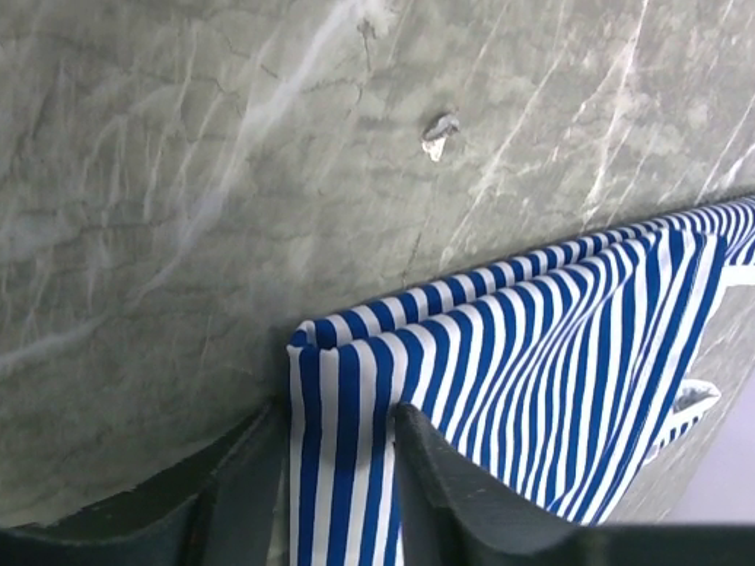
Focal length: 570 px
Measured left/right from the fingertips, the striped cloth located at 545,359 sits 7.1 cm right.
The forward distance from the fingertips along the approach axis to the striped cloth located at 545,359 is 4.3 cm.
